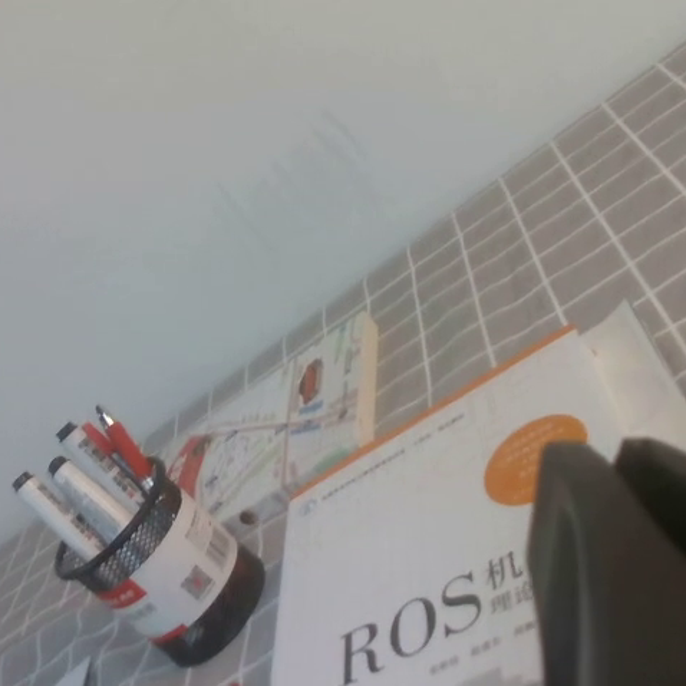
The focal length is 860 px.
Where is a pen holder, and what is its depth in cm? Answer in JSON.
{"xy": [165, 571], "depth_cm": 51.2}
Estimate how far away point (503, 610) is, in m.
0.333
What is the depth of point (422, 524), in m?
0.405
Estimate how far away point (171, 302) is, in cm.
84.7
